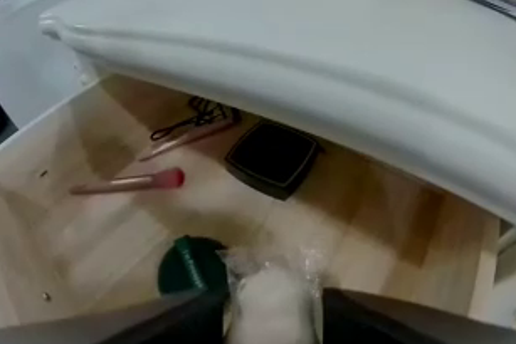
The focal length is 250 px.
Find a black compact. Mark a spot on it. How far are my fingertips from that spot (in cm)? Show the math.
Where the fingertips would meet: pixel (248, 281), depth ~ 10.7 cm
Black compact: pixel (271, 161), depth ~ 21.1 cm
Forward = object depth - fingertip depth = 21.1 - 10.7 = 10.4 cm
Right of the fingertips ~ 1.3 cm
Down from the fingertips ~ -5.4 cm
Straight-line distance = sqrt(forward**2 + right**2 + down**2) = sqrt(10.4**2 + 1.3**2 + (-5.4)**2) = 11.8 cm
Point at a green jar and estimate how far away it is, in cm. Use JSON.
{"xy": [194, 267], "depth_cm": 14.7}
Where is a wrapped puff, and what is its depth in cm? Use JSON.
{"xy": [278, 336], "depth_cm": 8.6}
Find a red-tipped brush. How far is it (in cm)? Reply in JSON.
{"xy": [126, 182], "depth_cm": 21.2}
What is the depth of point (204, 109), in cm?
27.0
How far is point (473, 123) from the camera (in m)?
0.061
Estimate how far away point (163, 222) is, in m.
0.191
